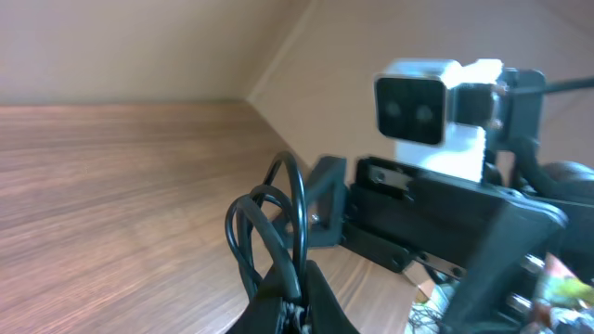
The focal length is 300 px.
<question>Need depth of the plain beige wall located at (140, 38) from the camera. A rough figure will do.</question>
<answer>0.59 metres.</answer>
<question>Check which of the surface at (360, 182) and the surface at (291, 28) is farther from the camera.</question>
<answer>The surface at (291, 28).</answer>
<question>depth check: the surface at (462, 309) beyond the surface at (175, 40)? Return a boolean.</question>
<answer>False</answer>
